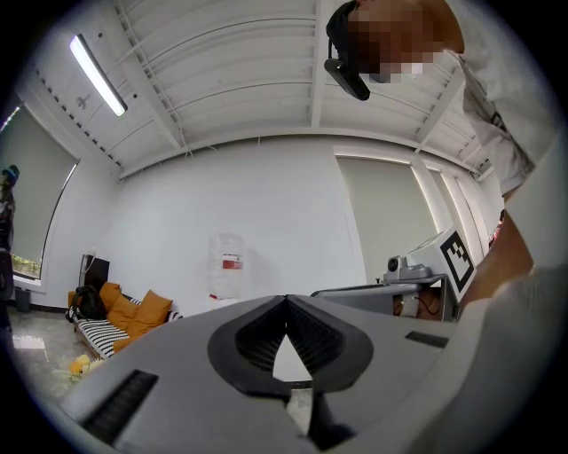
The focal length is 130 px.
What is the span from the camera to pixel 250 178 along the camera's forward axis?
1.461 m

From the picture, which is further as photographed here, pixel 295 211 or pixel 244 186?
pixel 244 186

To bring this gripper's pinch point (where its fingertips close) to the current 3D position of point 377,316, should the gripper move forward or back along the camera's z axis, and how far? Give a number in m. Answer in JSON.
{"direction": "back", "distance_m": 0.052}

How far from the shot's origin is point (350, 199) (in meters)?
1.440

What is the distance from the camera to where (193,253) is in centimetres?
117.0

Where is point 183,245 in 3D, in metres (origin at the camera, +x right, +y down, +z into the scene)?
(-1.076, 0.195, 1.206)

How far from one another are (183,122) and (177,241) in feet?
5.640

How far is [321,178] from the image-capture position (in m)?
1.429

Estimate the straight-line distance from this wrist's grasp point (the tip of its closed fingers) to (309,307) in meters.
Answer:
0.028

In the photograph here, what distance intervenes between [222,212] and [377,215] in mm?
1735

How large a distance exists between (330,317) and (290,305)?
0.132ft

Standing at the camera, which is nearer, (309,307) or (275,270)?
(309,307)

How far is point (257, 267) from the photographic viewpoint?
1103 mm

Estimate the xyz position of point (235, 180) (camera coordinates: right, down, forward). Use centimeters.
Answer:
(-58.2, -54.3, 146.7)

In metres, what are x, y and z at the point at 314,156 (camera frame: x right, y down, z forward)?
(0.372, -0.898, 1.574)

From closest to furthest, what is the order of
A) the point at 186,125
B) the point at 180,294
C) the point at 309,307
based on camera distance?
1. the point at 309,307
2. the point at 180,294
3. the point at 186,125

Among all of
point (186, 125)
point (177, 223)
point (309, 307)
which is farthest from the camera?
point (186, 125)

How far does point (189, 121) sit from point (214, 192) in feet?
4.117

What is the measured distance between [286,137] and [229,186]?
1.113 meters

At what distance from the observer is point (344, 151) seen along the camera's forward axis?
5.617 feet

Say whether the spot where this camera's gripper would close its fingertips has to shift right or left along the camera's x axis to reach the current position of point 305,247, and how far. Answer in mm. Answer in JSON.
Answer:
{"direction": "right", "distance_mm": 170}

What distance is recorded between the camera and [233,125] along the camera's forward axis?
1.586 metres

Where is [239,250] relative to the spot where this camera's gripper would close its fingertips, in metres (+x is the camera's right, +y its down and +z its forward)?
(-0.356, 0.127, 0.861)

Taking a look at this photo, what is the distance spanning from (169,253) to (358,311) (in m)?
1.731

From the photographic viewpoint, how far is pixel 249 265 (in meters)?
1.110

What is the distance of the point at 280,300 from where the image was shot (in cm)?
9.9
